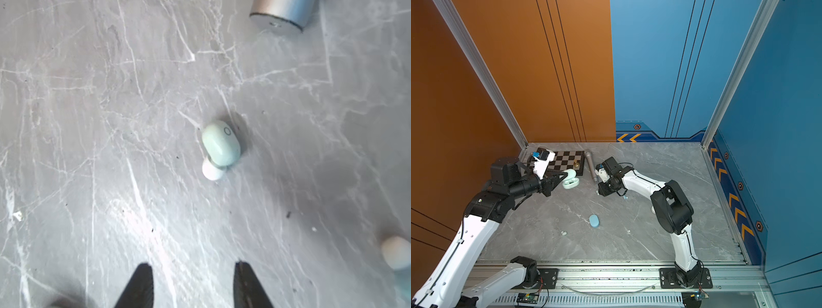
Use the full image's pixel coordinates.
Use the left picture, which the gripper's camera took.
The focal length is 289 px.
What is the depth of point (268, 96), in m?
0.145
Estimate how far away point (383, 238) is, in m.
0.127
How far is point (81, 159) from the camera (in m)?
0.178
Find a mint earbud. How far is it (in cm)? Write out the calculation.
Position in the image: (220, 146)
Endpoints: (209, 124), (232, 165)
Size in the image = √((232 - 209)² + (165 - 124)²) = 47 px
Actual size ≈ 2.2 cm
Depth = focal length · actual size / size in the image = 289 · 2.2 / 47 = 13.5 cm
